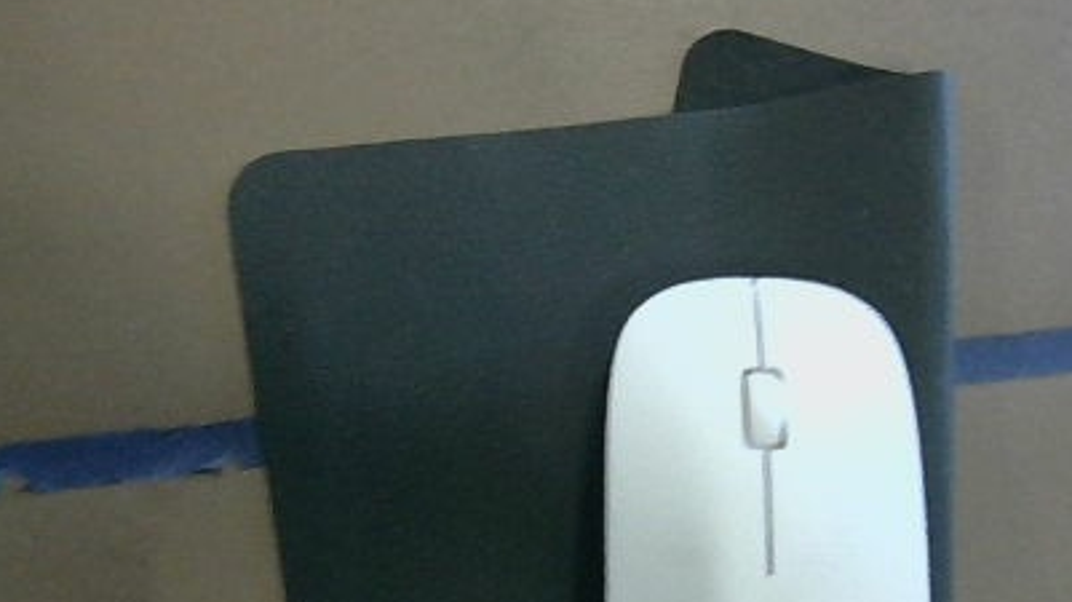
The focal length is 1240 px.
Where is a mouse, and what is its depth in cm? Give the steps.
Pixel: (768, 552)
Edge pixels: (605, 577), (928, 577)
Span in pixels = 928 - 605 = 323 px
Physical span ≈ 6.0 cm
Distance from the camera = focal length * physical span / span in pixels = 1240 * 6.0 / 323 = 23.0 cm
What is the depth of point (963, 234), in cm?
26.3
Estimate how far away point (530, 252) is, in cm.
24.4
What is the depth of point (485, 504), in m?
0.237
